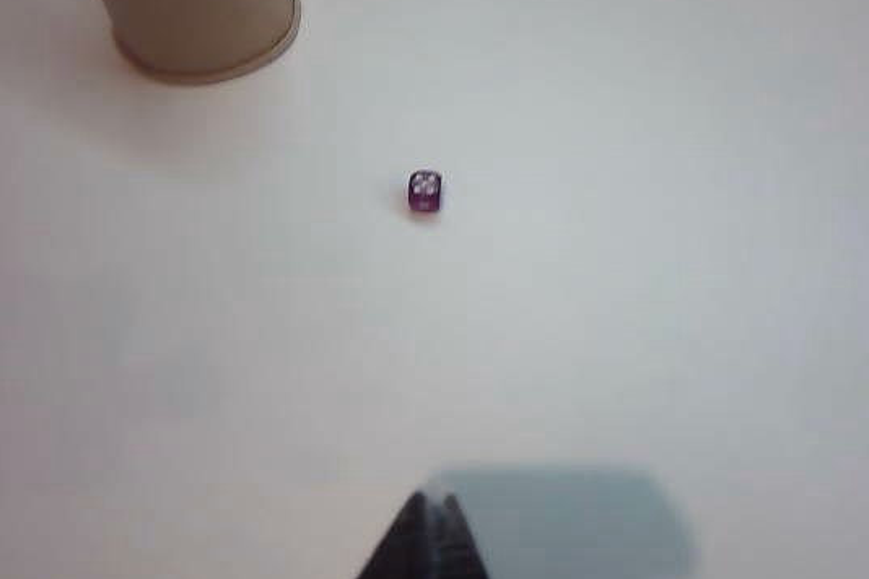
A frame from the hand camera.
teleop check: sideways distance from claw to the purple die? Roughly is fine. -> left by 2 centimeters
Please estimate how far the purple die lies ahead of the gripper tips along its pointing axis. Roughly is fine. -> 18 centimeters
